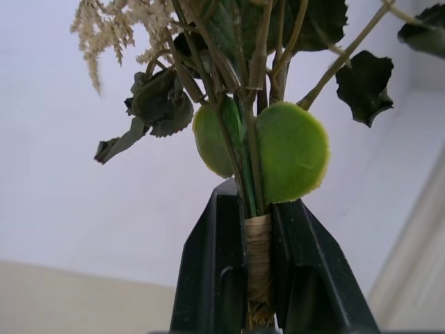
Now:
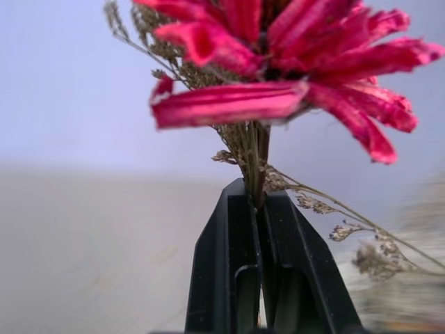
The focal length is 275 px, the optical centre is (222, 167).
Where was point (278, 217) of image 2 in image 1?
on the gripper
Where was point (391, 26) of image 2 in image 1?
moved
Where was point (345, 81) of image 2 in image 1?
moved
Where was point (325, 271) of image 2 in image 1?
on the gripper
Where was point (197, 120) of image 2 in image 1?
moved
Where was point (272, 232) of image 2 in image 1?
on the gripper
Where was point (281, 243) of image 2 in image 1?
on the gripper
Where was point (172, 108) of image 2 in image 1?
moved
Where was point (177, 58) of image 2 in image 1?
moved
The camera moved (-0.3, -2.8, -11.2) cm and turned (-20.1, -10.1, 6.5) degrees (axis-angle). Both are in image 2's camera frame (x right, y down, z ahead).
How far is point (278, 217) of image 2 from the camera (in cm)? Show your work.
In image 1: it moves with the camera, so can't triangulate
Estimated depth ≈ 7.2 cm
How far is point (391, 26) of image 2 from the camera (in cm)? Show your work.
In image 1: it moved, so can't triangulate
Estimated depth ≈ 6.7 cm
